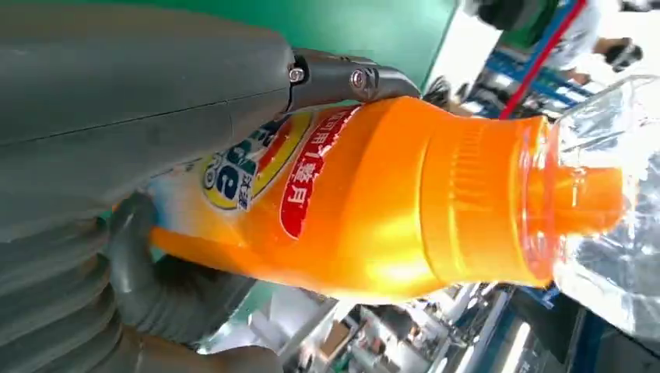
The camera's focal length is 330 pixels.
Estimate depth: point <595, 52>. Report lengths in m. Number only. 1.99
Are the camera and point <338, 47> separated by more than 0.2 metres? yep
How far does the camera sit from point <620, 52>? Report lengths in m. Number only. 1.91
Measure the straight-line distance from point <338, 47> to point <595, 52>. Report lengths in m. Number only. 2.27
